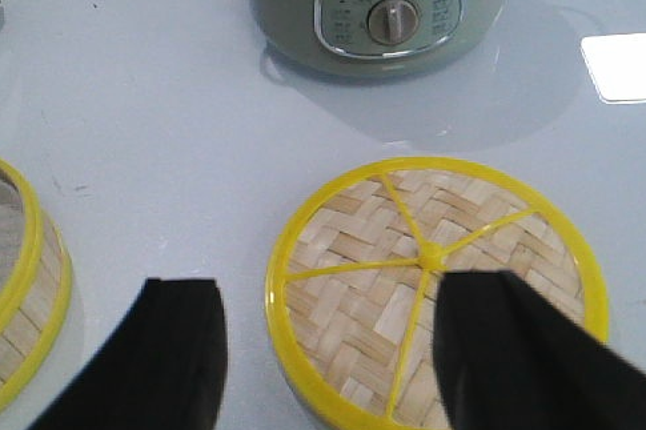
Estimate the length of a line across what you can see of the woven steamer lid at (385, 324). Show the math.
Real span ≈ 22.1 cm
Edge pixels: (298, 394), (544, 198)
Apparent span = √((544 - 298)² + (394 - 198)²) = 315 px
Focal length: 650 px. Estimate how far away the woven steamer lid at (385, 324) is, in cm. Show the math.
Distance = focal length · real span / apparent span = 650 · 22.1 / 315 = 45.6 cm
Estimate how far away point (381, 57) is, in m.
0.548
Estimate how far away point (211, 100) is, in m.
0.606
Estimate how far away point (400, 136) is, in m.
0.557
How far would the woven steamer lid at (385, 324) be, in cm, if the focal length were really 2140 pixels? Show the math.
Distance = focal length · real span / apparent span = 2140 · 22.1 / 315 = 150.1 cm
